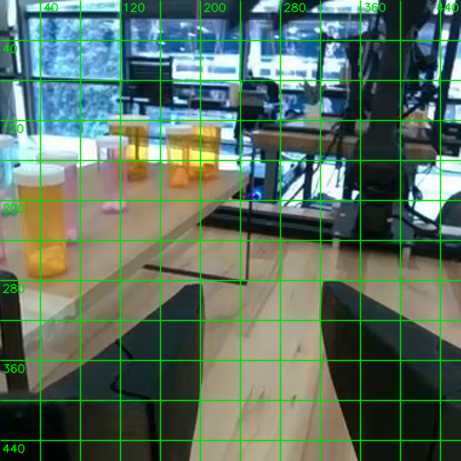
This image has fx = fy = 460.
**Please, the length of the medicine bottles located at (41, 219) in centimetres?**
6.4cm

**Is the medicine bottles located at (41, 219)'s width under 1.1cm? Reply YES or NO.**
NO

